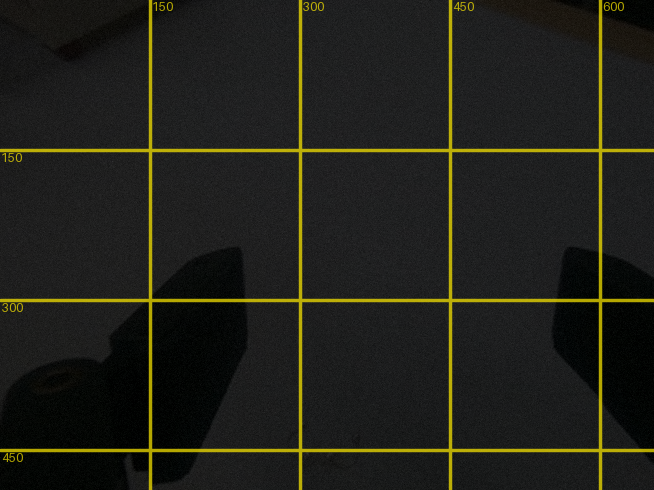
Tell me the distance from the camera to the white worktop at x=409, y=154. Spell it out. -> Eleven inches.
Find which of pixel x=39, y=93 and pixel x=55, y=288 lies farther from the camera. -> Pixel x=39, y=93.
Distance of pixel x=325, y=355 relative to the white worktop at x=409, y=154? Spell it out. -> Five inches.
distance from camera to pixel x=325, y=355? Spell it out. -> Eight inches.
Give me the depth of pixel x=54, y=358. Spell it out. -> Eight inches.
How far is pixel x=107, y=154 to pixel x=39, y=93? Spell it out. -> Four inches.
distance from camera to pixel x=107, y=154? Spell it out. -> Eleven inches.
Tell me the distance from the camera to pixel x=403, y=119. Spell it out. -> Eleven inches.
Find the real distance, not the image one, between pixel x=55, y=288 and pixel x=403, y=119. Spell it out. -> Nine inches.
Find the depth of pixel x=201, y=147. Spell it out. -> Eleven inches.
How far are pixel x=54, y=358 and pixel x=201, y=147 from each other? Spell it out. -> Six inches.
